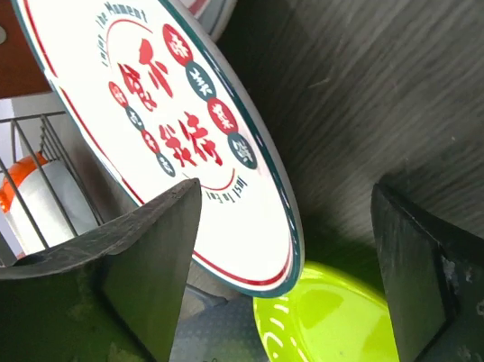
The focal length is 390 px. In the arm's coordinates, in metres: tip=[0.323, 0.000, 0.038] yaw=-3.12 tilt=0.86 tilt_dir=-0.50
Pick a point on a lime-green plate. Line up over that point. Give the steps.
Lime-green plate: pixel (324, 323)
Where the gripper would land: (328, 166)
Error right in the picture: about 0.010 m
Error up in the picture: about -0.084 m
Picture right, in the arm's axes = (cos(yaw), sin(yaw)) = (cos(-3.12), sin(-3.12)) = (-1.000, -0.022)
Picture up, in the arm's axes = (-sin(yaw), cos(yaw)) = (0.022, -1.000)
Move = error right * picture right + error up * picture up = 0.010 * (-1.000, -0.022) + (-0.084) * (0.022, -1.000) = (-0.012, 0.084) m
New position = tip + move = (0.323, 0.000) + (-0.012, 0.084) = (0.311, 0.084) m
Length of the move = sqrt((-0.012)^2 + 0.084^2) = 0.085 m
Lined up to begin with (within 0.02 m)? 0.085 >= 0.02, so no
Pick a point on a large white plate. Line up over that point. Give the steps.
Large white plate: pixel (139, 73)
Where the gripper would land: (328, 166)
Error right in the picture: about -0.091 m
Error up in the picture: about 0.028 m
Picture right, in the arm's axes = (cos(yaw), sin(yaw)) = (cos(-3.12), sin(-3.12)) = (-1.000, -0.022)
Picture up, in the arm's axes = (-sin(yaw), cos(yaw)) = (0.022, -1.000)
Move = error right * picture right + error up * picture up = -0.091 * (-1.000, -0.022) + 0.028 * (0.022, -1.000) = (0.092, -0.026) m
New position = tip + move = (0.323, 0.000) + (0.092, -0.026) = (0.415, -0.026) m
Length of the move = sqrt(0.092^2 + (-0.026)^2) = 0.096 m
Lined up to begin with (within 0.02 m)? 0.096 >= 0.02, so no
